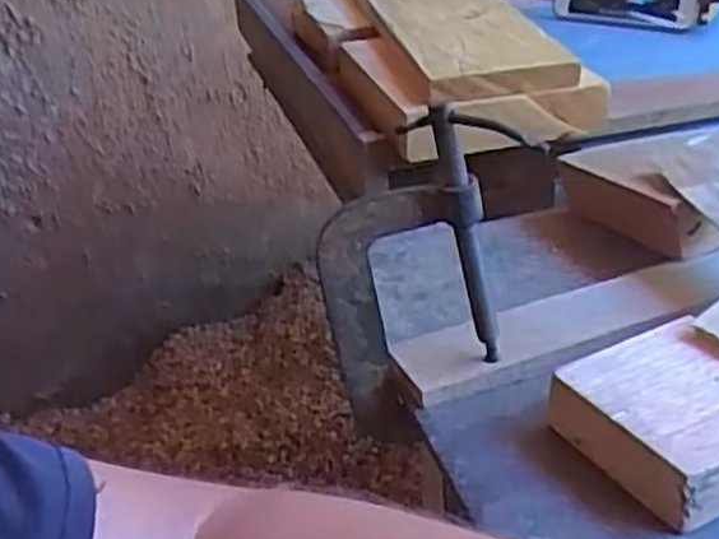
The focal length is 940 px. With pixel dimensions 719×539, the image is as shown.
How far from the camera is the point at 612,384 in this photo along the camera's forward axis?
1.429 feet

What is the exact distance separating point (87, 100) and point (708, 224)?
0.976m

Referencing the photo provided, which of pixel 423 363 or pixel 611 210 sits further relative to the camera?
pixel 611 210

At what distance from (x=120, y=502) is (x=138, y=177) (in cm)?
117.1

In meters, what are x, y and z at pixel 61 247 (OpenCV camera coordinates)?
(-0.438, -0.032, 1.414)

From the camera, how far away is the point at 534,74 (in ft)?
2.129

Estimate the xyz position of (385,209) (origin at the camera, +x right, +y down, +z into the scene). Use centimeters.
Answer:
(1.3, -2.9, 45.3)

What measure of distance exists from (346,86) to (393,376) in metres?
0.350

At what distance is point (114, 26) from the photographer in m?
1.264

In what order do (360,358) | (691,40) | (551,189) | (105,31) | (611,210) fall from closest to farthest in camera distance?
(360,358) → (611,210) → (551,189) → (691,40) → (105,31)

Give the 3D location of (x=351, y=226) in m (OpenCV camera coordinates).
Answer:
(-0.004, -0.021, 0.456)

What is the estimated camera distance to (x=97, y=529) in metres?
0.252

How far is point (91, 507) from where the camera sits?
0.836 ft

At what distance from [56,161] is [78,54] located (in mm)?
159

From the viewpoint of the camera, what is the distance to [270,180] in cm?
144.0

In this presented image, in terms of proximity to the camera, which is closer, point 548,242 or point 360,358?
point 360,358

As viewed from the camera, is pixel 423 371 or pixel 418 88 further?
pixel 418 88

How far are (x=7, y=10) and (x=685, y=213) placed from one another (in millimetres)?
969

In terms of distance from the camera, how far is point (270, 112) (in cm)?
136.7

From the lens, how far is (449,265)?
60.2 centimetres

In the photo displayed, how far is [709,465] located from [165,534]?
0.234 m

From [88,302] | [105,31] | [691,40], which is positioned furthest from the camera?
[88,302]

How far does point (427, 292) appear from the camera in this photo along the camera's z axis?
577mm
